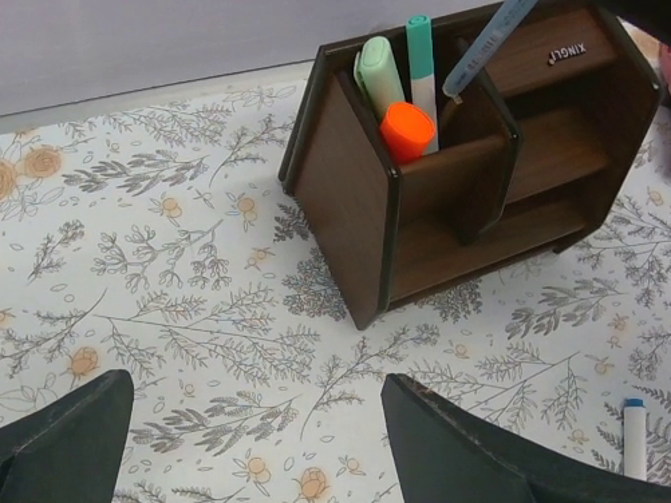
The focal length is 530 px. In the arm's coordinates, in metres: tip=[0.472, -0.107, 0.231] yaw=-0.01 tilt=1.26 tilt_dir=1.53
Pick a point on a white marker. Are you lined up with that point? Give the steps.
White marker: pixel (634, 410)
Going straight down, the gripper lands at: (226, 464)
Error right in the image ≈ 0.289 m
Error up in the image ≈ 0.041 m
Image right, in the arm's axes = (cos(yaw), sin(yaw)) = (cos(-0.01), sin(-0.01)) = (1.000, -0.010)
Image up, in the arm's axes = (-sin(yaw), cos(yaw)) = (0.010, 1.000)
Move = error right × image right + error up × image up = 0.289 × (1.000, -0.010) + 0.041 × (0.010, 1.000) = (0.289, 0.038) m
Target = tip + move = (0.472, -0.107) + (0.289, 0.038) = (0.761, -0.069) m
Length of the move = √(0.289² + 0.038²) = 0.291 m
Lined up (within 0.02 m)? 0.291 ≥ 0.02, so no
